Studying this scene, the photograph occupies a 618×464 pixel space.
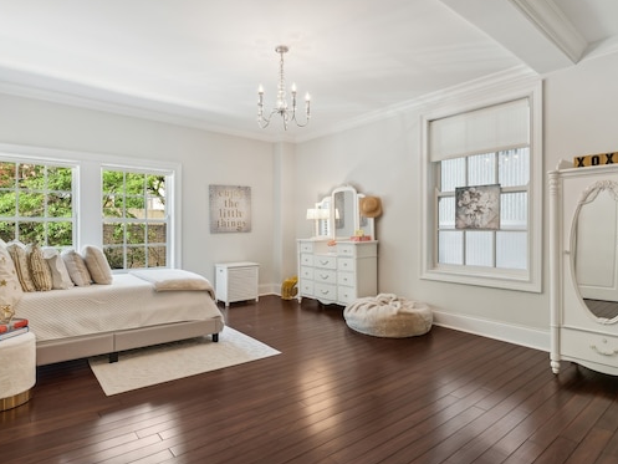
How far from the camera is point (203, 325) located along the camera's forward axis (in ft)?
12.4

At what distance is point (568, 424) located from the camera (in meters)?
2.44

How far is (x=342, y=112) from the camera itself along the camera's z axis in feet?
17.7

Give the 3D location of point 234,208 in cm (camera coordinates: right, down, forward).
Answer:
(-123, -39, 618)

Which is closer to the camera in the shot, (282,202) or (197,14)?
(197,14)

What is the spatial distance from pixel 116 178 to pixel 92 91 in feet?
3.87

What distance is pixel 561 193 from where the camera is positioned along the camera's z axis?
10.7ft

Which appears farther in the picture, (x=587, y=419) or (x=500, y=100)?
(x=500, y=100)

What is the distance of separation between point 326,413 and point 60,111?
4614mm

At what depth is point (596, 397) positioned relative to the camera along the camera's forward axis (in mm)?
2823

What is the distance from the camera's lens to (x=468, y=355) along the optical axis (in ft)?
12.1

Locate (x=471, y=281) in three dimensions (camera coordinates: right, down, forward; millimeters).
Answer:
(1811, 554, 4400)

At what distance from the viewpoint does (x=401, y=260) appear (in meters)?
5.13

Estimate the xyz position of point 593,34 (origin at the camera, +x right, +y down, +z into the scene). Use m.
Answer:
(2.40, -1.68, 3.36)

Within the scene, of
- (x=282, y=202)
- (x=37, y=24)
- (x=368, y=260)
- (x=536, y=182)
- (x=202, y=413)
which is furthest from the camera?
(x=282, y=202)

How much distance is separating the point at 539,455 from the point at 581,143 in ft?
9.26

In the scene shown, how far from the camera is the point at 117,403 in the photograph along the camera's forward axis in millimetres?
2560

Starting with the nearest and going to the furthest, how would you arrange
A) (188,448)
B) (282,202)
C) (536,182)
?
(188,448), (536,182), (282,202)

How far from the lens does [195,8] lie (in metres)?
2.75

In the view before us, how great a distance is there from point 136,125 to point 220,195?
1594 millimetres

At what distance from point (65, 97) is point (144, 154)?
1147 mm

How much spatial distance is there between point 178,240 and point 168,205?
1.78 ft

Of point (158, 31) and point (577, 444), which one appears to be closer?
point (577, 444)
